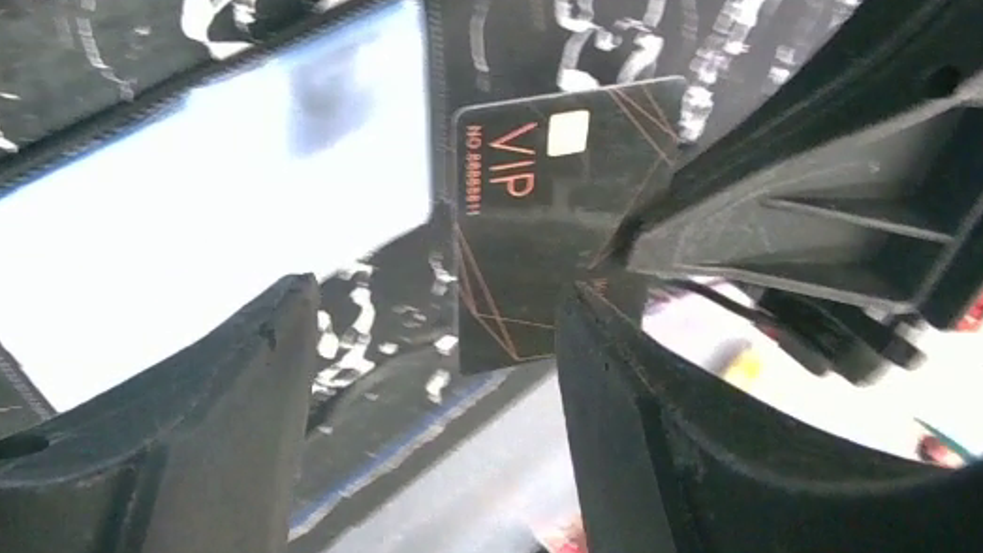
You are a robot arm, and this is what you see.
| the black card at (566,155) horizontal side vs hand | Right. |
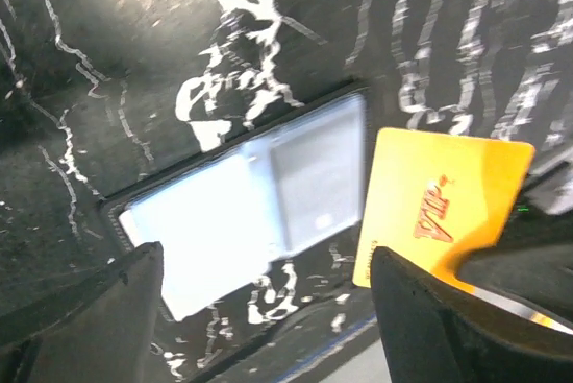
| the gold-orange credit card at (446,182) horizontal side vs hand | Right. |
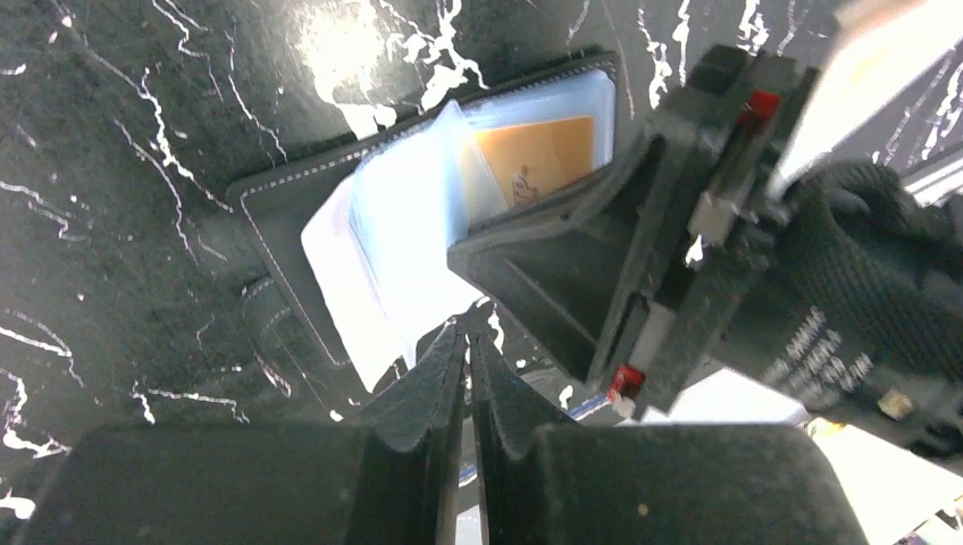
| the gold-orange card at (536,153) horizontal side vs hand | Right. |
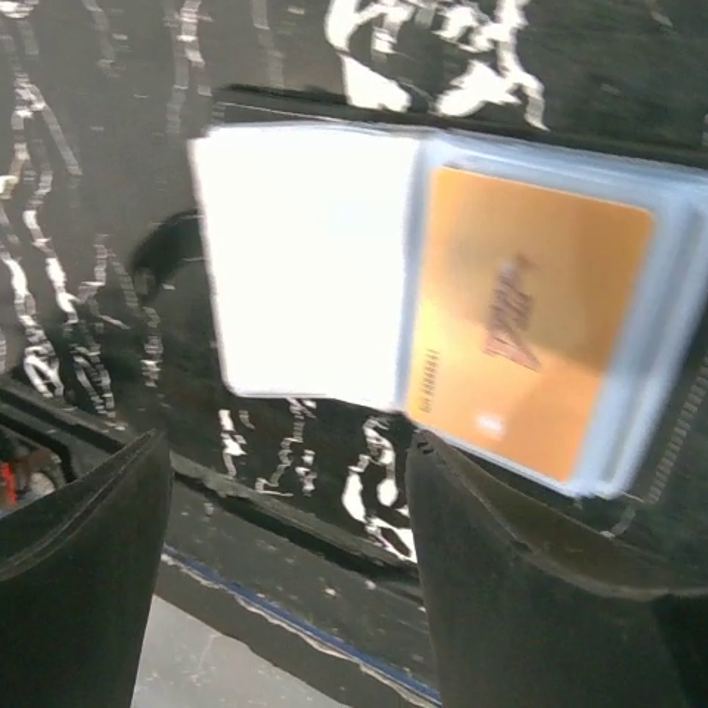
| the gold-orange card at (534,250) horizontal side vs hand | Right. |
